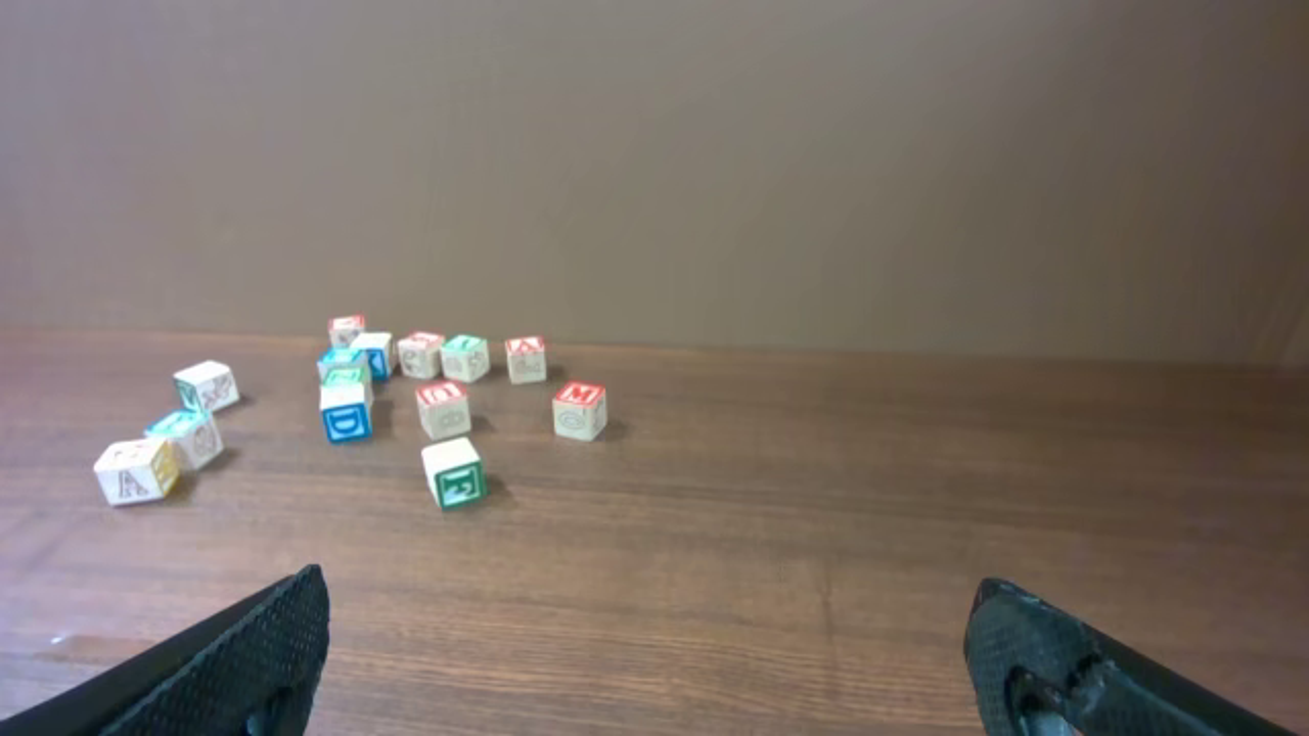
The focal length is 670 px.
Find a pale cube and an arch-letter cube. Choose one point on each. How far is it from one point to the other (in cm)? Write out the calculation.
Pale cube: at (207, 381), depth ≈ 51.6 cm
Arch-letter cube: at (579, 399), depth ≈ 48.2 cm
Gap in the image plane ≈ 29.6 cm
Depth gap = 51.6 − 48.2 = 3.4 cm
Straight-line distance = √(gap in the image plane² + depth gap²) = √(29.6² + 3.4²) = 29.8 cm
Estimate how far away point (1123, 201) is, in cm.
54.8
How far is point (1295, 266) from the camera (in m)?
0.56
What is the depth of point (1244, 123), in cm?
51.5
